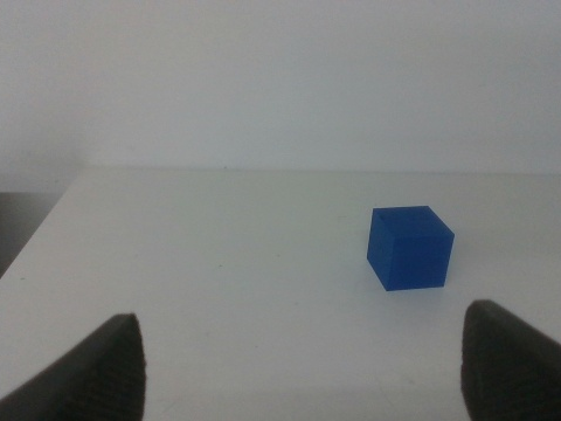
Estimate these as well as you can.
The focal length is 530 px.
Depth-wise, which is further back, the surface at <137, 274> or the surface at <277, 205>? the surface at <277, 205>
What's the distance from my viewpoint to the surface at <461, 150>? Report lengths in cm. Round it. approximately 66 cm
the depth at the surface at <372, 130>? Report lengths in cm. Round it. approximately 65 cm
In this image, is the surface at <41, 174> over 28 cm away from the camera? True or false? true
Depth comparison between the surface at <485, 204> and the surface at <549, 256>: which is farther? the surface at <485, 204>
